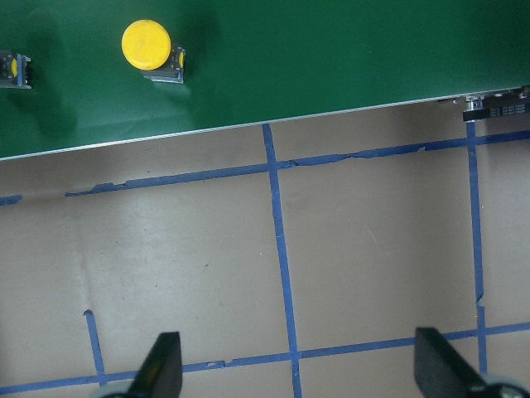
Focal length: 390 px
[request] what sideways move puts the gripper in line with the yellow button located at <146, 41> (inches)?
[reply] left 4.4 in
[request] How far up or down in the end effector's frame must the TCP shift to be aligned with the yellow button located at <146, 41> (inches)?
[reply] up 6.6 in
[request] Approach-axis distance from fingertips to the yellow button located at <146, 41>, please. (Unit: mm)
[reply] 177 mm
